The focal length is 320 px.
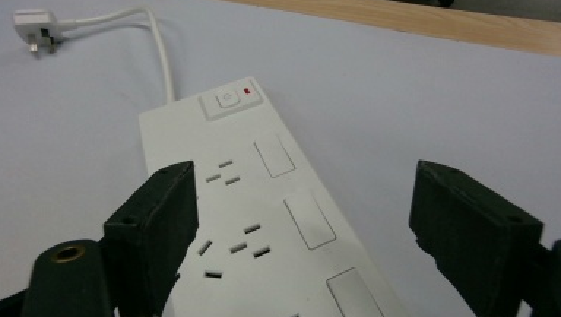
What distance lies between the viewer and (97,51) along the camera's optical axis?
0.316 m

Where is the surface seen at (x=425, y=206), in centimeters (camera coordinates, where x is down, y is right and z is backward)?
(1.4, 4.2, -9.1)

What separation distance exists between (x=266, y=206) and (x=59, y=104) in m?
0.225

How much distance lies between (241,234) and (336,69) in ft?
0.558

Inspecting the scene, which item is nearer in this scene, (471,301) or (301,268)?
(471,301)

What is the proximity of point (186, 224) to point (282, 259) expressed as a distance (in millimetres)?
62

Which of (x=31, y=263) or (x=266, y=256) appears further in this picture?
(x=31, y=263)

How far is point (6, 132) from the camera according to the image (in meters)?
0.249

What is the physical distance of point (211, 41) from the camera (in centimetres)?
30.7

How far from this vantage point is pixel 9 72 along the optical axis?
0.308m

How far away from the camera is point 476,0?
1.491 m

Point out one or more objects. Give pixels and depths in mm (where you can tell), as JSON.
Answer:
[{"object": "red light", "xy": [247, 91], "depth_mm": 210}, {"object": "power strip", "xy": [260, 231], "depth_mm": 147}, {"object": "cord", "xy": [159, 50]}, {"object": "plug", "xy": [37, 24], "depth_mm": 304}]

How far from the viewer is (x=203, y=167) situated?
0.175 metres

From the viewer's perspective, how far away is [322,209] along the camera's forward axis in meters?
0.151

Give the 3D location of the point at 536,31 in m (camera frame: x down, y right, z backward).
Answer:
(-0.119, 0.240, -0.299)

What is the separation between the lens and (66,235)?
183 mm

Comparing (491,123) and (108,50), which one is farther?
(108,50)

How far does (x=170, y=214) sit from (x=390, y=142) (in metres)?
0.164
